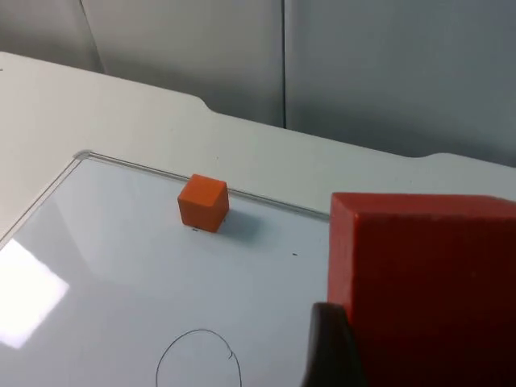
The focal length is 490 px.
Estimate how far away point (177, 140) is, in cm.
79.3
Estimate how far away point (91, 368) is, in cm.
53.4
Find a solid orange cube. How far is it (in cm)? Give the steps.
Pixel: (203, 199)
Edge pixels: (196, 227), (210, 178)
Apparent span = √((210 − 196)² + (227 − 178)²) = 51 px
Physical span ≈ 6.9 cm
Depth = focal length × physical span ÷ apparent span = 490 × 6.9 ÷ 51 = 66.3 cm
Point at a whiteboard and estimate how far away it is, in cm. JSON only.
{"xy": [106, 278], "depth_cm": 61.1}
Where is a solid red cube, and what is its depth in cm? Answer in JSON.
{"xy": [422, 278], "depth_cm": 9.9}
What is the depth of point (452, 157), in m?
0.746
